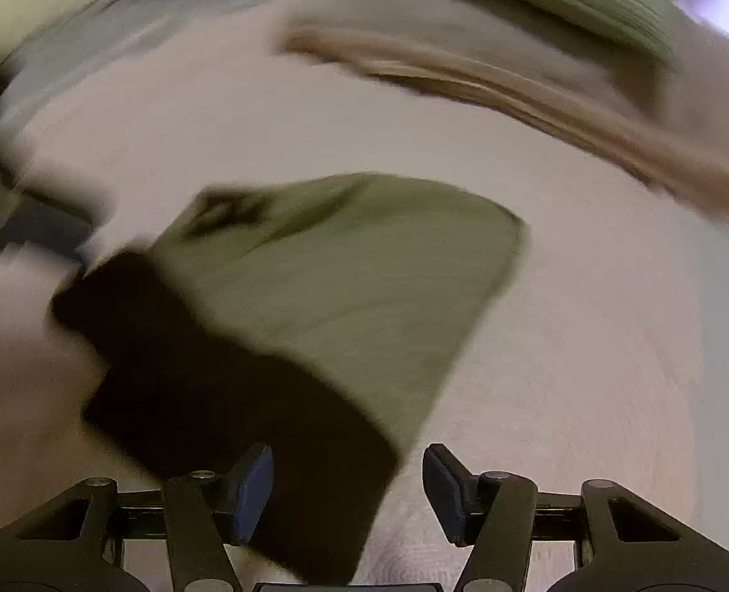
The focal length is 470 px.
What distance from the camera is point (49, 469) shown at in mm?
234

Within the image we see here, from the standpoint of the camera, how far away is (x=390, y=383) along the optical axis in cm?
30.1

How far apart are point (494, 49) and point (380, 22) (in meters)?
0.168

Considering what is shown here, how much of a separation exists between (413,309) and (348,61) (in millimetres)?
463

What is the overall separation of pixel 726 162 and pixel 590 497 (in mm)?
611

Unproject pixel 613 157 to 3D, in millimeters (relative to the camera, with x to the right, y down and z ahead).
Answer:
(324, -188, 538)

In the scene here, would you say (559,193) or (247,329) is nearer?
(247,329)

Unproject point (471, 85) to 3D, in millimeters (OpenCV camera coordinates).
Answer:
(143, -285, 578)

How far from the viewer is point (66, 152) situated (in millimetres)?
499

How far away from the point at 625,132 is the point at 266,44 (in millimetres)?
592

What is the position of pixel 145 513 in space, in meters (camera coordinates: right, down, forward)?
(-0.042, 0.041, 0.076)

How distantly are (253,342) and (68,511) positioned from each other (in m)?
0.246

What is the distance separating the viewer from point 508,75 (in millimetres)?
552

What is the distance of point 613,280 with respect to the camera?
0.391m

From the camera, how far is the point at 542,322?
34.9 cm

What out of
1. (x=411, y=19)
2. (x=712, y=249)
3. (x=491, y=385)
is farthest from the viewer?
(x=411, y=19)

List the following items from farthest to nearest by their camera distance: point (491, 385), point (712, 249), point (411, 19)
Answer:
point (411, 19), point (712, 249), point (491, 385)

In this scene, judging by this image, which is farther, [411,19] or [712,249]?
[411,19]

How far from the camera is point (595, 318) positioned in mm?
356

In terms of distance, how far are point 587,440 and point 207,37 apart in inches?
34.20

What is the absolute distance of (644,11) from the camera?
44.1cm

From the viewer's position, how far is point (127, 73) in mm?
655

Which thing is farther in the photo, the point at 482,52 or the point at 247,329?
the point at 482,52
